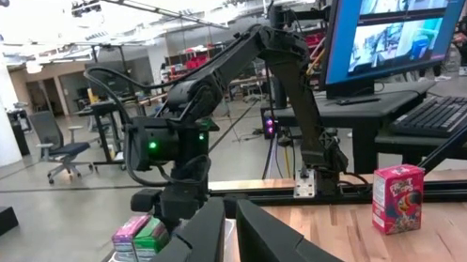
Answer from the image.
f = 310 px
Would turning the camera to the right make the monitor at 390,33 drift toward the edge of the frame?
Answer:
no
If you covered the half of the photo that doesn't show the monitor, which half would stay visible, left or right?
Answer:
right
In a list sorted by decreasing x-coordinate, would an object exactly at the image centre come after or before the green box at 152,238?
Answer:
before
